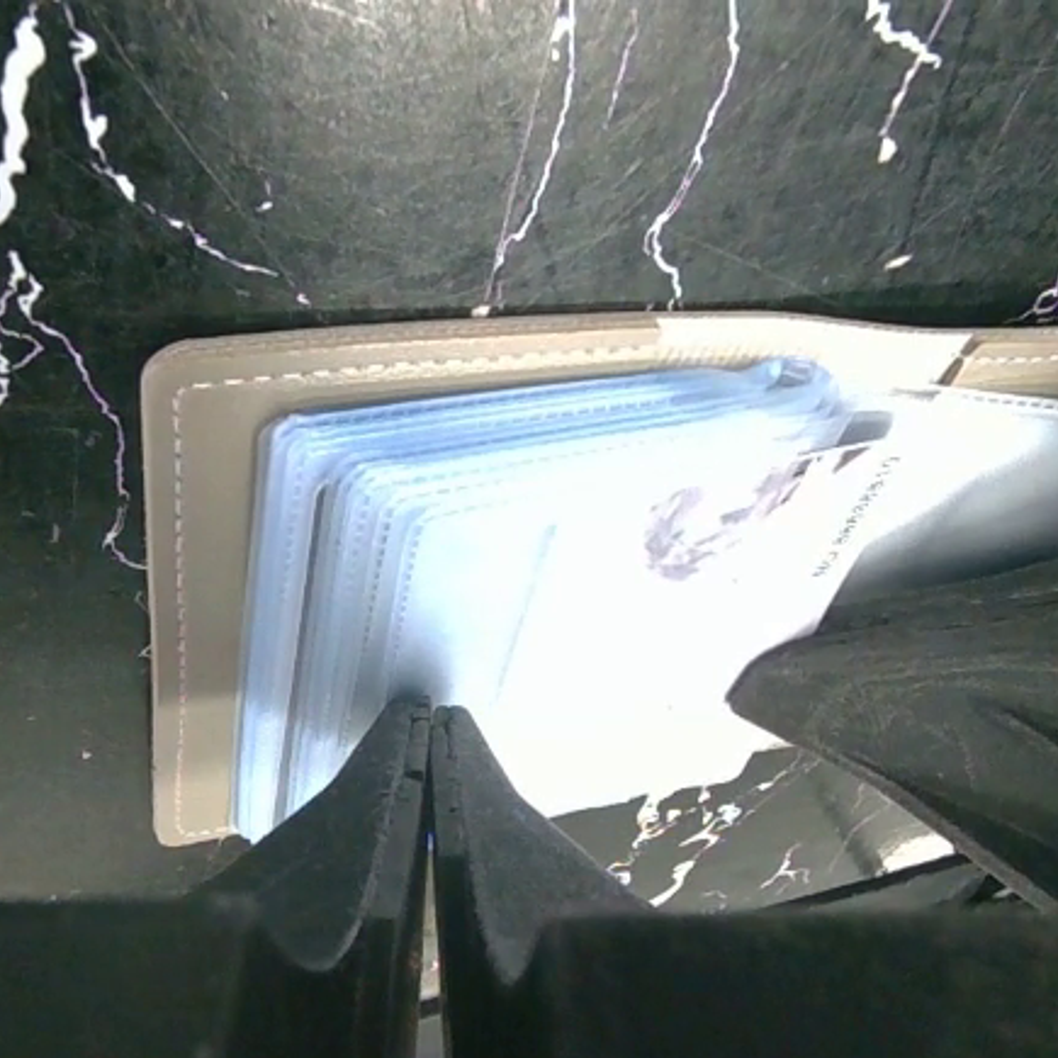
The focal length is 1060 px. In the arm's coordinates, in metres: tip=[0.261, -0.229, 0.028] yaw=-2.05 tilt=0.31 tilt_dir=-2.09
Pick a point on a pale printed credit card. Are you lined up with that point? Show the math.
Pale printed credit card: at (791, 521)
Spot straight below the gripper: (396, 643)
Offset right in the picture ≈ 0.055 m
Offset up in the picture ≈ 0.021 m
Picture right, in the arm's axes = (cos(yaw), sin(yaw)) = (cos(-2.05), sin(-2.05)) = (-0.461, -0.887)
Picture up, in the arm's axes = (-sin(yaw), cos(yaw)) = (0.887, -0.461)
Move = offset right × picture right + offset up × picture up = 0.055 × (-0.461, -0.887) + 0.021 × (0.887, -0.461) = (-0.007, -0.058) m
Target = tip + move = (0.261, -0.229) + (-0.007, -0.058) = (0.254, -0.287) m
Length of the move = √((-0.007)² + (-0.058)²) = 0.058 m
Lined up (within 0.02 m)? 0.058 ≥ 0.02, so no
